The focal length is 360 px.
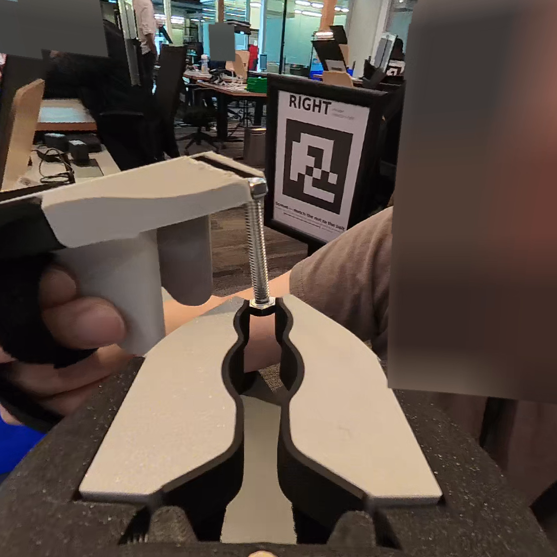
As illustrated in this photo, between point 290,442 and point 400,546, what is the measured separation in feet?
0.083

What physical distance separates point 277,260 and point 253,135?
2.429 m

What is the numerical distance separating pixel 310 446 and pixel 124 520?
3.6 centimetres

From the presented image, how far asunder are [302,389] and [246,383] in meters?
0.380

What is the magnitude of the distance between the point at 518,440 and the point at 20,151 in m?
0.968

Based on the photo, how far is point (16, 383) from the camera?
0.138 metres

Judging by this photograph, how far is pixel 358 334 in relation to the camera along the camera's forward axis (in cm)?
36.7

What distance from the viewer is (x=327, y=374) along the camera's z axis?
89 millimetres

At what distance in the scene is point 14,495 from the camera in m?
0.056

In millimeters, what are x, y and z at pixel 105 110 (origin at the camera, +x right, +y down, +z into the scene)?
(-852, -811, 1865)

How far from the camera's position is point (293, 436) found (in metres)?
0.071

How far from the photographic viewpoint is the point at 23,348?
0.359ft

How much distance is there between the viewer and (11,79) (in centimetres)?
63.2

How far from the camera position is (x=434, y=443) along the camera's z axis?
0.071 metres

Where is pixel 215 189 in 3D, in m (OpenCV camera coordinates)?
(-0.018, -0.024, 0.103)

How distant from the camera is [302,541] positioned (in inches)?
11.46

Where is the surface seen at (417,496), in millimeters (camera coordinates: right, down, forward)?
(25, 39, 60)
